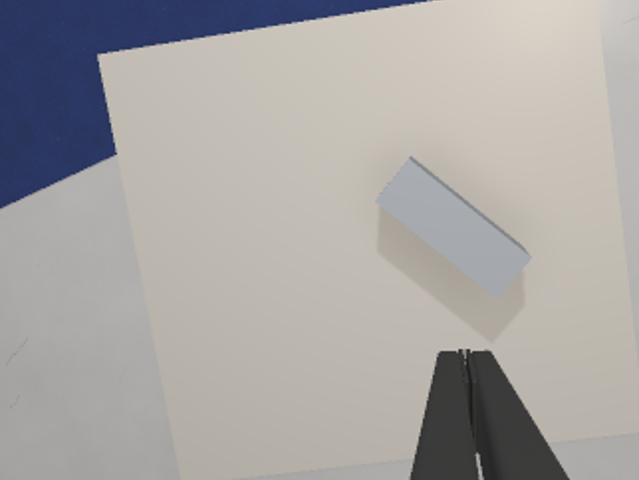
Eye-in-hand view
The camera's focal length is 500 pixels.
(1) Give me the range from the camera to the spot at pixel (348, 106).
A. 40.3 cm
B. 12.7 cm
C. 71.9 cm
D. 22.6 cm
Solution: A. 40.3 cm
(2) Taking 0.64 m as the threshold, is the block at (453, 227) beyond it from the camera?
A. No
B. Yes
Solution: A. No
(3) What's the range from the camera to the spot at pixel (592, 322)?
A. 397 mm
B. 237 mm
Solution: A. 397 mm
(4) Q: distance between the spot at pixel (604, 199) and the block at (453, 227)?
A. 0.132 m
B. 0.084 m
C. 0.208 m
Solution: A. 0.132 m
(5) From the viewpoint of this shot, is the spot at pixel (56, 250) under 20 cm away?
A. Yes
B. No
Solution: B. No
